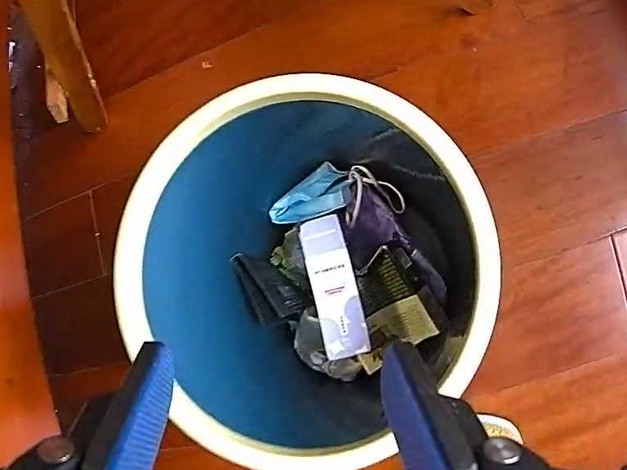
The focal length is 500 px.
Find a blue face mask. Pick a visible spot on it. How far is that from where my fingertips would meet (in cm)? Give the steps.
Where the fingertips would meet: pixel (280, 360), depth ~ 12.9 cm
Blue face mask: pixel (309, 192), depth ~ 45.2 cm
Ahead = object depth - fingertip depth = 45.2 - 12.9 = 32.3 cm
Right of the fingertips ~ 2.9 cm
Down from the fingertips ~ -6.5 cm
Distance = sqrt(ahead**2 + right**2 + down**2) = sqrt(32.3**2 + 2.9**2 + (-6.5)**2) = 33.1 cm
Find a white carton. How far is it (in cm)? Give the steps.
Pixel: (335, 285)
Edge pixels: (317, 218), (351, 358)
Size in the image = sqrt((351 - 317)**2 + (358 - 218)**2) = 144 px
Real size ~ 11.6 cm
Depth = focal length * real size / size in the image = 500 * 11.6 / 144 = 40.3 cm
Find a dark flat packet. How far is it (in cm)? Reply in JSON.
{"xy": [264, 290], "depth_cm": 45.5}
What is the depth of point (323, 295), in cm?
39.7
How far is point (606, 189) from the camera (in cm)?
43.9
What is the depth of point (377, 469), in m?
0.492
